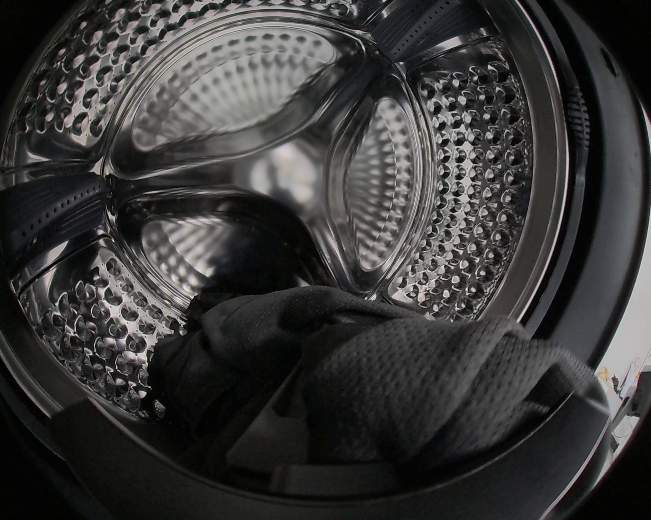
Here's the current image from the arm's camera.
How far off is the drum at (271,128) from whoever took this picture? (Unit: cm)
15.7 centimetres

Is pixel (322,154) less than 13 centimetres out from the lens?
no

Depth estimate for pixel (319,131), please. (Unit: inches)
6.8 inches

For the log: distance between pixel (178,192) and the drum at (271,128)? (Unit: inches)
5.1 inches

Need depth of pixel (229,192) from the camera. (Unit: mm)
175 millimetres

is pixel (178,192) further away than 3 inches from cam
yes

